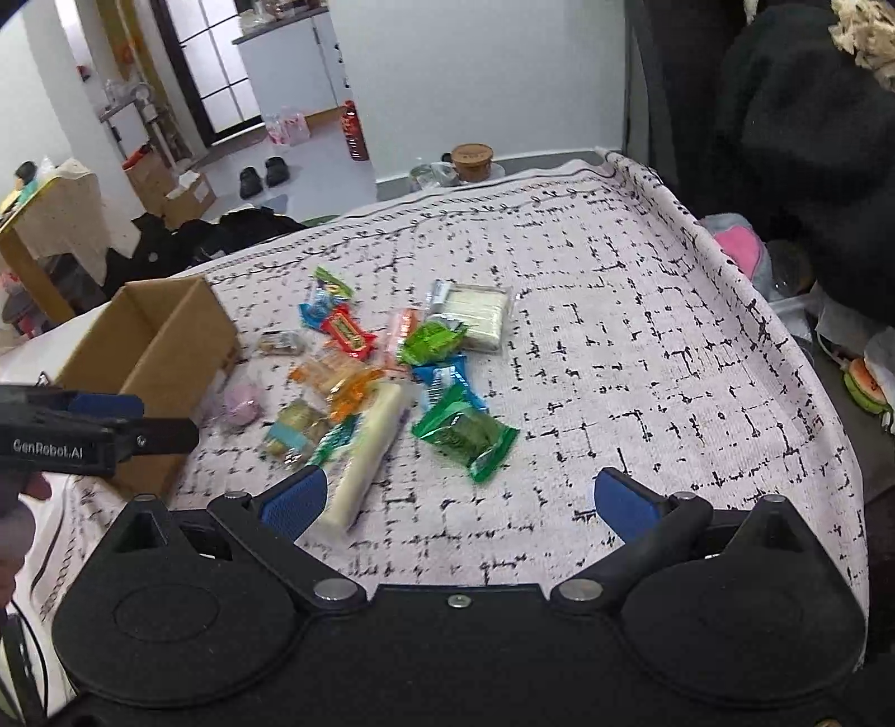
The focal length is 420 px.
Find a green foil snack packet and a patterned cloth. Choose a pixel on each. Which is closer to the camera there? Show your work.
Green foil snack packet: pixel (455, 428), depth ≈ 26.3 cm
Patterned cloth: pixel (644, 359), depth ≈ 30.0 cm
Compare the depths: 26.3 < 30.0
Closer to the camera: green foil snack packet
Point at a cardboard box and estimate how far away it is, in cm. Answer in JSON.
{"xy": [150, 178], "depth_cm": 145.2}
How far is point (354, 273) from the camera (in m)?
0.436
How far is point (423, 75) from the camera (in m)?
1.104
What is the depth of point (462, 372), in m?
0.307
